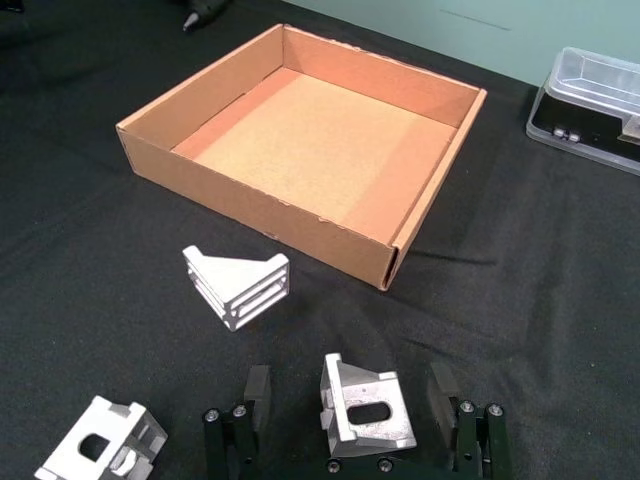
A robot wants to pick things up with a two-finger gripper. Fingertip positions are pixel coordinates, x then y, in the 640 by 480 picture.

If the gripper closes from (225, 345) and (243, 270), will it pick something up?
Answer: Yes

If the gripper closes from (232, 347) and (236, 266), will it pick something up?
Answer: Yes

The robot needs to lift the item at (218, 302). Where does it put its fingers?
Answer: [[217, 357], [271, 254]]

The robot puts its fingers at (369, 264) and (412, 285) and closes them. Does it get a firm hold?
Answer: No

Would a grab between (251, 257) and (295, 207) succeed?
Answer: Yes

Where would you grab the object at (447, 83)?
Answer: [[419, 177], [455, 191]]

